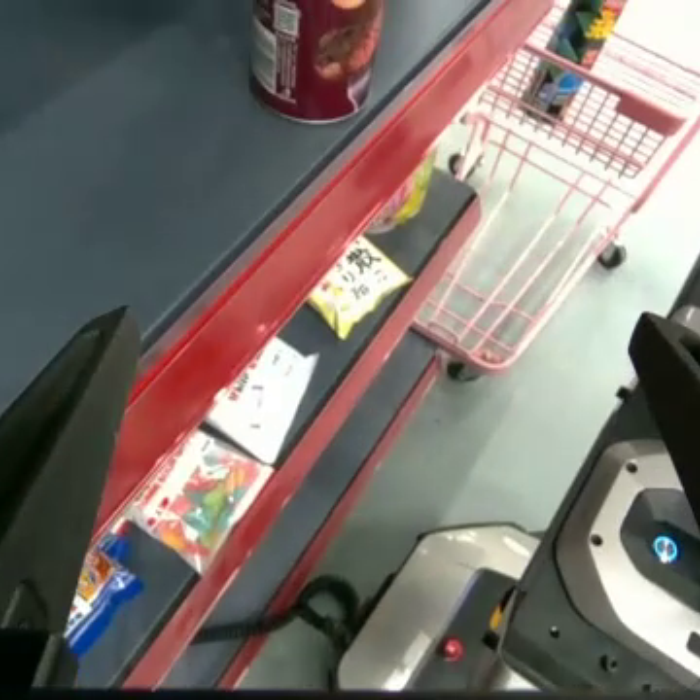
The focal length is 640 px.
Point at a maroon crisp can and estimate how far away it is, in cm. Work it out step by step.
Pixel: (314, 35)
Edge pixels: (251, 61), (372, 61)
Size in the image = 372 - 251 = 121 px
Physical size ≈ 6.1 cm
Distance from the camera = focal length × physical size / size in the image = 640 × 6.1 / 121 = 32.3 cm
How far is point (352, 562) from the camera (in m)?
1.123
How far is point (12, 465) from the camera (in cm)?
8.5
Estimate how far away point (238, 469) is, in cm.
64.2
